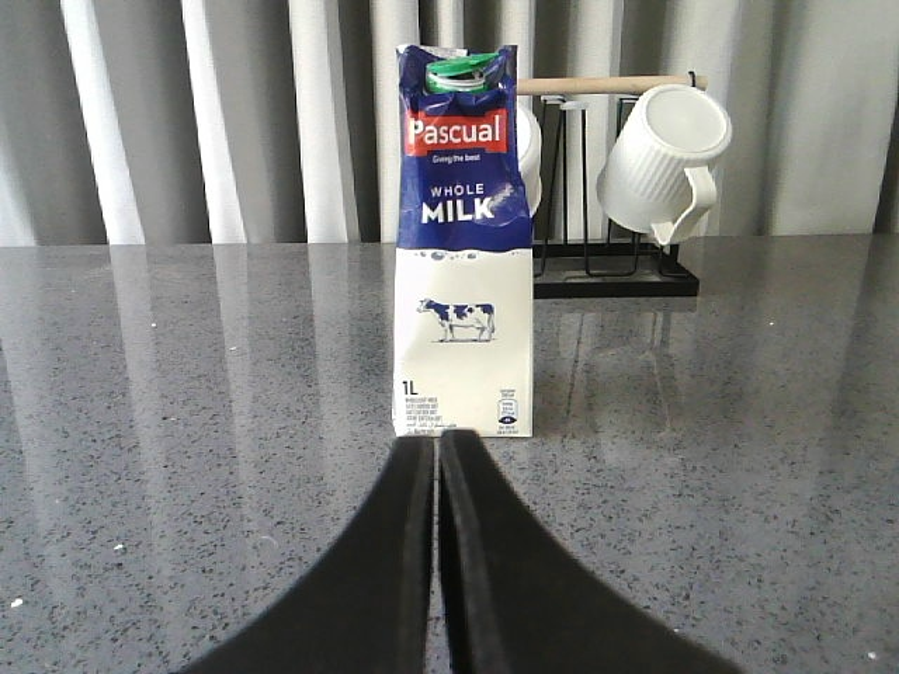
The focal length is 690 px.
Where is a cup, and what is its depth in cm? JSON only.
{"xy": [656, 190], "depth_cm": 53.6}
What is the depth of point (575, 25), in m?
0.71
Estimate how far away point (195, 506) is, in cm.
32.3
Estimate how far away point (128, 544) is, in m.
0.30
